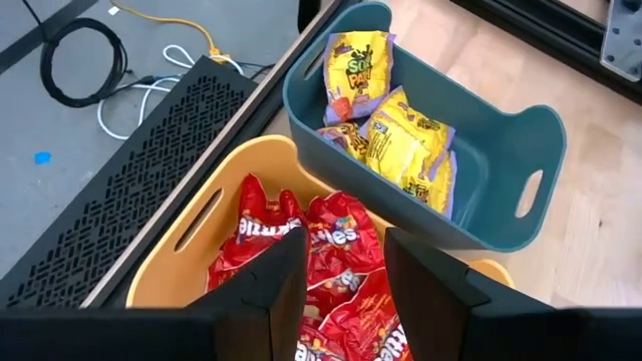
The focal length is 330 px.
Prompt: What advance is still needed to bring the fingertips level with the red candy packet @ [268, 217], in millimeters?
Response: about 106 millimeters

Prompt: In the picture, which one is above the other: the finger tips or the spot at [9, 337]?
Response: the finger tips

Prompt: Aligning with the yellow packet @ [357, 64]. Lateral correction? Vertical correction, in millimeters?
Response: right: 18 millimeters / up: 57 millimeters

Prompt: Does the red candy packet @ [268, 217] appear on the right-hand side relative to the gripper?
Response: nope

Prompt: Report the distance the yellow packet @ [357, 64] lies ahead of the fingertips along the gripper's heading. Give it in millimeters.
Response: about 200 millimeters

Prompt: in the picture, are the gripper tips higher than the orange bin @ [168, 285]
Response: yep

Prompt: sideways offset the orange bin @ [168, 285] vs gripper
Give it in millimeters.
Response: left: 102 millimeters

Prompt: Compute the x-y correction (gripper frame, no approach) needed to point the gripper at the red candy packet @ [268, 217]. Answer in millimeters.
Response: left: 49 millimeters / down: 42 millimeters

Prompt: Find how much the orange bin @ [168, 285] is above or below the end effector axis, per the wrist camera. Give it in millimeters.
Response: down: 66 millimeters

